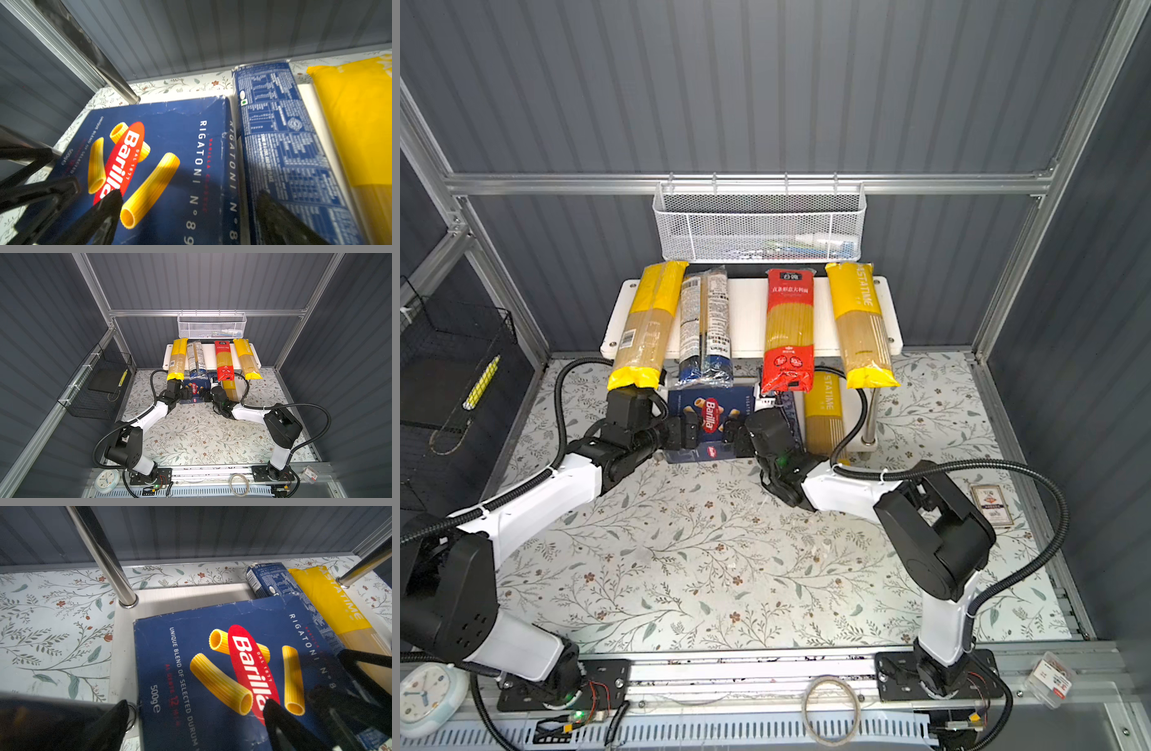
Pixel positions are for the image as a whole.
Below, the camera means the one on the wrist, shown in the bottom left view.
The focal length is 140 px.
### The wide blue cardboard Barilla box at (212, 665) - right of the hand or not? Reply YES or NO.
YES

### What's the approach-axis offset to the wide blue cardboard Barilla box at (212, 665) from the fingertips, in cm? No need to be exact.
3 cm

